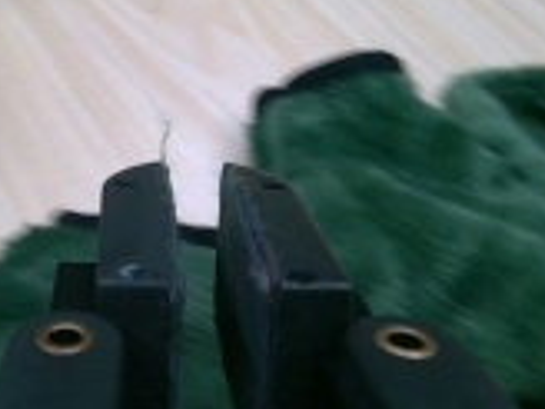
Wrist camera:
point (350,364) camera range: 7 centimeters
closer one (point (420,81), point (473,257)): point (473,257)
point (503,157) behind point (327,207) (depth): 3 centimeters
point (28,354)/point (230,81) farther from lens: point (230,81)
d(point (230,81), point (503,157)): 10 centimeters
